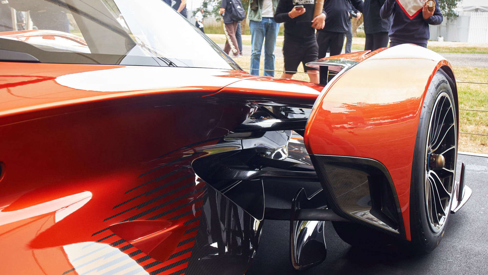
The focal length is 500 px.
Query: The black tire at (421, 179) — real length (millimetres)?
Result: 668 millimetres.
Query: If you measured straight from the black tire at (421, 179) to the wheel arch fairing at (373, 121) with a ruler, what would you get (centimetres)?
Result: 31.5 centimetres.
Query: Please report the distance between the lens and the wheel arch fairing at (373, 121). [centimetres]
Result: 161.8 centimetres.
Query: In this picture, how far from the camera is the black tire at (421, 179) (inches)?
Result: 68.9 inches.
